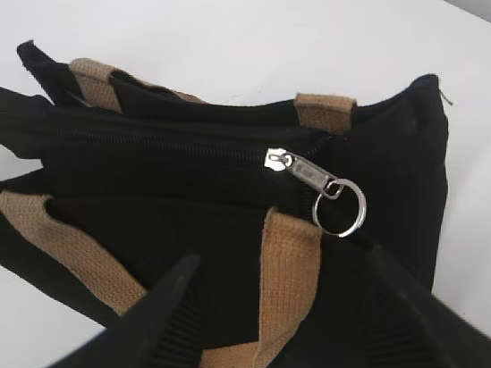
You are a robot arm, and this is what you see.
### how far do my fingers have to go to hit the bag located at (179,161), each way
Answer in cm. Answer in JSON. Use signs: + is left and down and forward.
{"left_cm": 3.9, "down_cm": -1.6, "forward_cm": 6.2}

